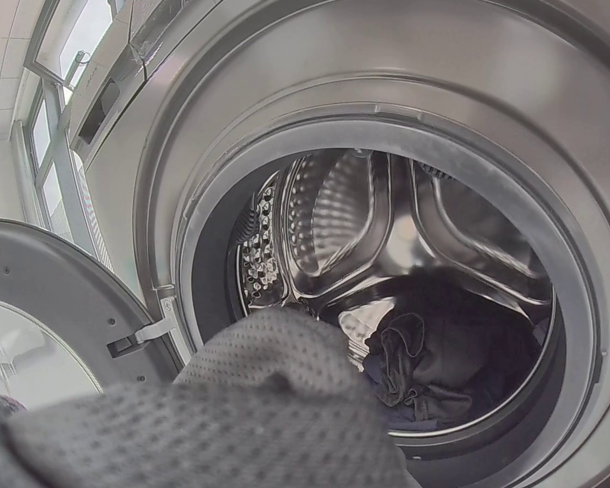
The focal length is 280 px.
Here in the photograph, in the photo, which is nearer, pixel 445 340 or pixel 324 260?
pixel 445 340

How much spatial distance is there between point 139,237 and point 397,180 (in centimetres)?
34.6

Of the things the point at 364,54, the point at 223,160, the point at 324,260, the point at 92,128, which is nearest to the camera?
the point at 364,54

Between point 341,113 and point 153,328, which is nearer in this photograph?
point 341,113

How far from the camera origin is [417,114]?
12.2 centimetres

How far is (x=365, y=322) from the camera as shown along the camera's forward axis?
0.50 metres

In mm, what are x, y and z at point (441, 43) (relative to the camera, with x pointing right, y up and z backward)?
(63, 91, -106)

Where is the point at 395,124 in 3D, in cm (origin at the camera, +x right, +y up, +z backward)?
(4.4, 5.7, -12.8)

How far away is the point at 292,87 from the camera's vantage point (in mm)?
151

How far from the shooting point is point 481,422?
0.21 m

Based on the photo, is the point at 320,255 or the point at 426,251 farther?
the point at 320,255

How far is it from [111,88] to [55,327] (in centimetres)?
24.8

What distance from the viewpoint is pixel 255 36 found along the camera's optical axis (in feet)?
0.48

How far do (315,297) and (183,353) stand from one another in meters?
0.30

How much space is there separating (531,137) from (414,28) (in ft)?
0.24

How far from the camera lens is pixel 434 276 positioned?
1.341ft

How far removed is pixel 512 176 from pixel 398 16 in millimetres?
91

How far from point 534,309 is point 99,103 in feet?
2.02

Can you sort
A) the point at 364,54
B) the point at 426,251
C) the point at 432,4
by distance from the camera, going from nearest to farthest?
the point at 432,4 → the point at 364,54 → the point at 426,251

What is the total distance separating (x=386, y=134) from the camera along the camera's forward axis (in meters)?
0.13

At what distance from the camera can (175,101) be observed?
7.65 inches

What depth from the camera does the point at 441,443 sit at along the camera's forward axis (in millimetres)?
224

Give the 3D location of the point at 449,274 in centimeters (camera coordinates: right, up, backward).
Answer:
(21.6, -4.5, -39.7)
